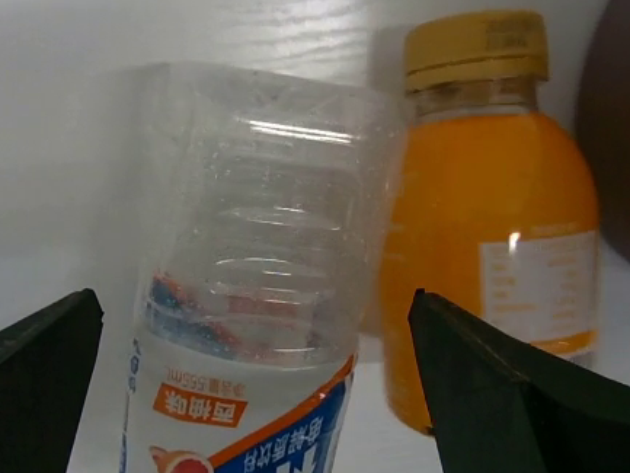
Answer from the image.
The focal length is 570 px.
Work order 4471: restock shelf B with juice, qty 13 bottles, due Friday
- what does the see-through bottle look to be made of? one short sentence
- It seems to be made of clear plastic.
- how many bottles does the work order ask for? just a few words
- 13 bottles
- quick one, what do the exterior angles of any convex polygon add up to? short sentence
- They add up to 360 degrees.
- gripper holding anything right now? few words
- Nothing, jaws look open
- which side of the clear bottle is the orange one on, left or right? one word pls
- Right
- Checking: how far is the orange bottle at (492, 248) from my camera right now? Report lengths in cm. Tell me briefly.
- The orange bottle at (492, 248) has a depth from the camera of 15.2 cm.
